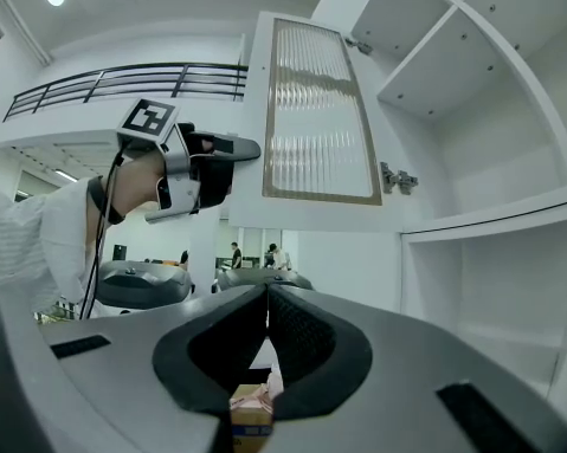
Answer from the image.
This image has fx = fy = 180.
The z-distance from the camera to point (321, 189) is 27.3 centimeters.
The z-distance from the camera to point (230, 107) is 162.1 centimeters.
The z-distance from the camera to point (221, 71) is 185.0 centimeters.
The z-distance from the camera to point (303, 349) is 8.2 centimeters.
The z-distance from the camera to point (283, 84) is 28.5 centimeters.
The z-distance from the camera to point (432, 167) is 35.0 centimeters.
